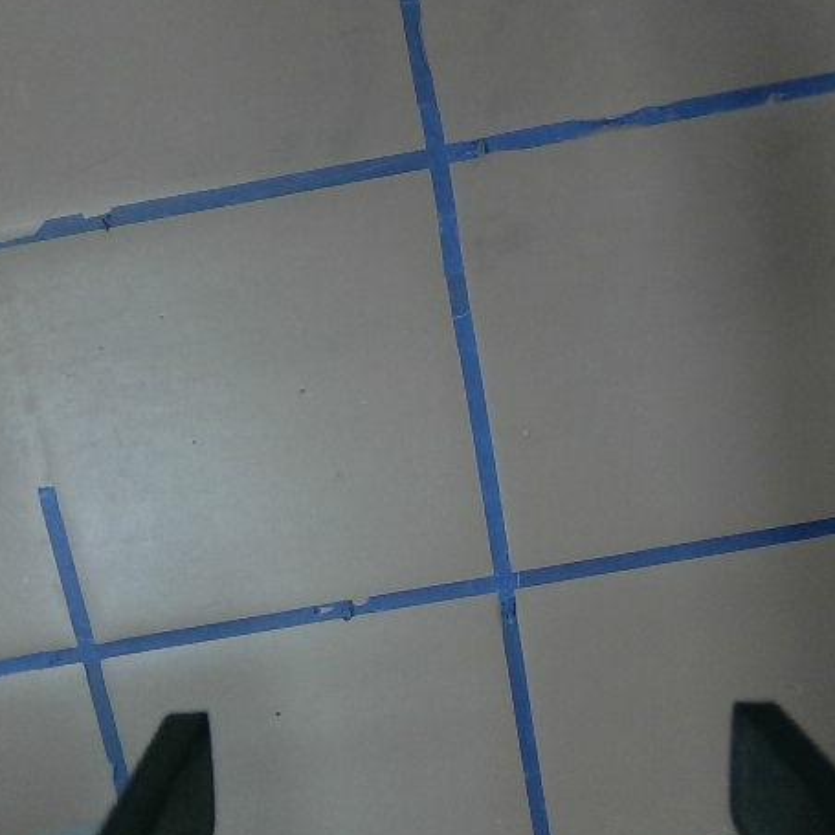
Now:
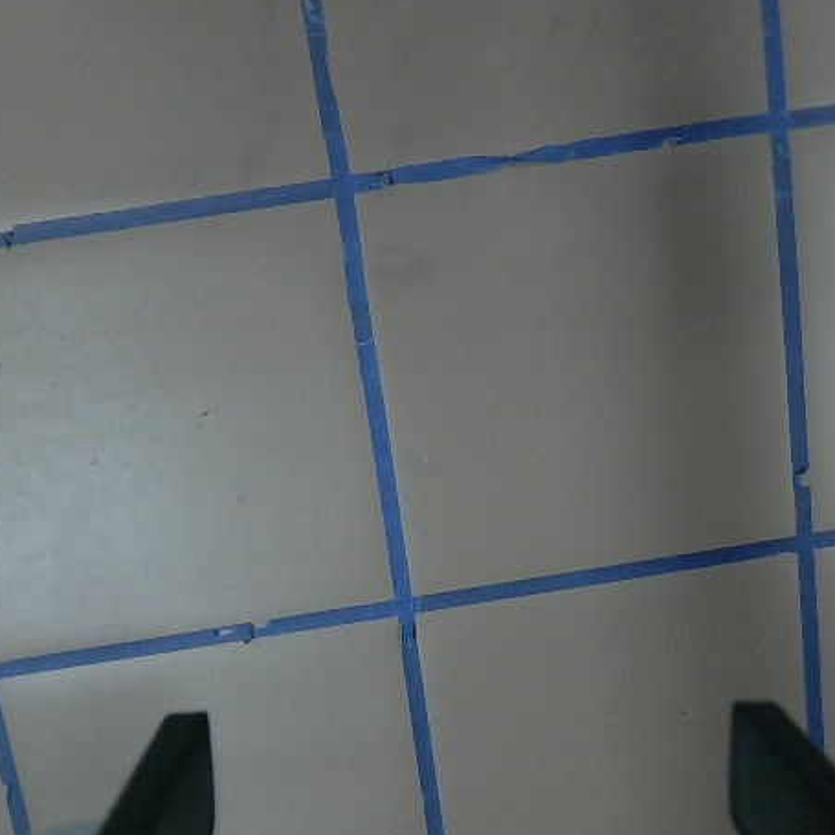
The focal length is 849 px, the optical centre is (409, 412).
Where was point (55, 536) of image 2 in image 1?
[157, 516]
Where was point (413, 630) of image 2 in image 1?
[513, 606]
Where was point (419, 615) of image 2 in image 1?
[519, 591]
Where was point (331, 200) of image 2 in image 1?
[426, 171]
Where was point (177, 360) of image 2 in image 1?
[274, 338]
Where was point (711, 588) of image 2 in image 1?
[819, 559]
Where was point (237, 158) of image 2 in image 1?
[331, 132]
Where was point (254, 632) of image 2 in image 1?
[353, 609]
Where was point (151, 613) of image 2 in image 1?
[252, 592]
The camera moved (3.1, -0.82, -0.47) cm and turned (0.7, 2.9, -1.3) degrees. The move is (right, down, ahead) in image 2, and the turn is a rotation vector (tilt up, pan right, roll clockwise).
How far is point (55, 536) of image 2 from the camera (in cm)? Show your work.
In image 1: (157, 516)
Lens distortion: small
Corrected for the turn = (157, 516) rotated by (-0.7, -2.9, 1.3) degrees = (107, 522)
Parallax in x = 107 - 55 = 52 px
Pixels from centre = 107 - 409 = -302 px
Depth = (focal length * move right - pixels from centre * move ahead) / parallax = (849 * 3.1 - (-302) * (-0.47)) / 52 = (2631.9 - 141.94) / 52 = 2489.96 / 52 = 47.9 cm
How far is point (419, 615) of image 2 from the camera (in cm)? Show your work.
In image 1: (519, 591)
Lens distortion: small
Corrected for the turn = (519, 591) rotated by (-0.7, -2.9, 1.3) degrees = (472, 603)
Parallax in x = 472 - 419 = 53 px
Pixels from centre = 472 - 409 = 63 px
Depth = (focal length * move right - pixels from centre * move ahead) / parallax = (849 * 3.1 - 63 * (-0.47)) / 53 = (2631.9 - (-29.61)) / 53 = 2661.51 / 53 = 50.2 cm
